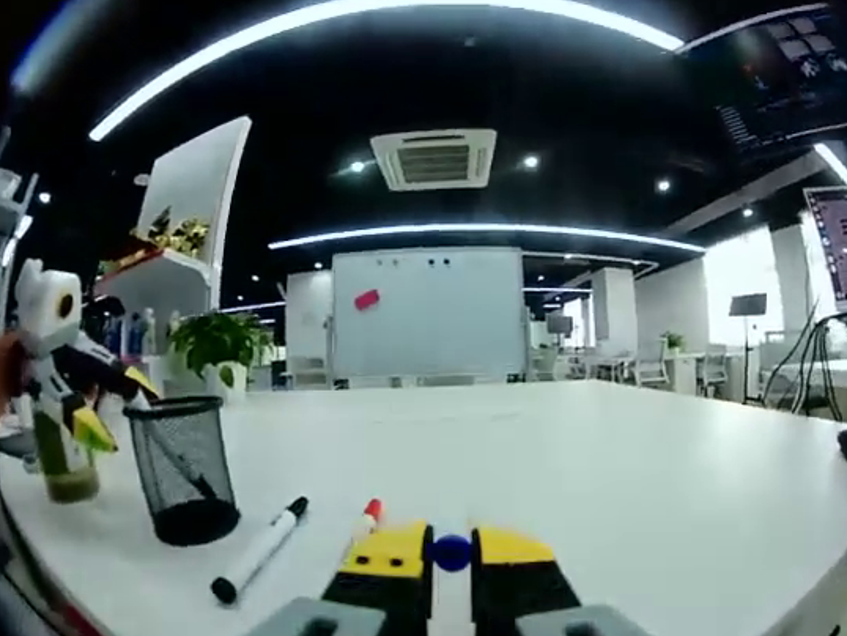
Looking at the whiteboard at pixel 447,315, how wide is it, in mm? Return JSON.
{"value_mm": 579}
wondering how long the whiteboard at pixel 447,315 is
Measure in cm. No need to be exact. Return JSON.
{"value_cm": 87}
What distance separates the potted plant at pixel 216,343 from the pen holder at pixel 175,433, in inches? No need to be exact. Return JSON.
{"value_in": 34}
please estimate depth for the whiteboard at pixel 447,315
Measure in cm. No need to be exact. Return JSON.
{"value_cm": 148}
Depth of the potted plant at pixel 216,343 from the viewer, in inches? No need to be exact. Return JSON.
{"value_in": 32}
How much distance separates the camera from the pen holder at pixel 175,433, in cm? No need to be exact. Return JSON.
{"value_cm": 15}
